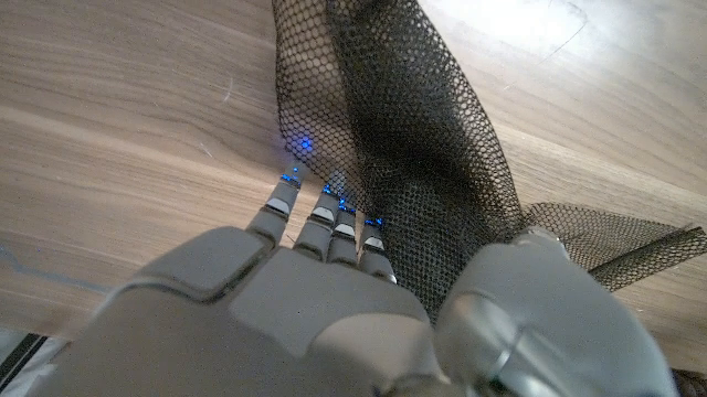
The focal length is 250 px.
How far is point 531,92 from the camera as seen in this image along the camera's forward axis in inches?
5.68

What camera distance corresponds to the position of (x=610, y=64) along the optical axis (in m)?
0.135

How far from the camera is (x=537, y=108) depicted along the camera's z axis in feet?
0.487

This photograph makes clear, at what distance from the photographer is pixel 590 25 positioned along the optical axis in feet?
0.417

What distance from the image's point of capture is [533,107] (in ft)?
0.486

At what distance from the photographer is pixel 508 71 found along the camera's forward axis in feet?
0.458

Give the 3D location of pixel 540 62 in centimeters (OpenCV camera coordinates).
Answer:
(10.2, -7.5, 13.7)

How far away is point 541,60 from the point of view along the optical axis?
136 millimetres

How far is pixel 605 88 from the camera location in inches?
5.55

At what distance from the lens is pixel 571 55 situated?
0.134 m
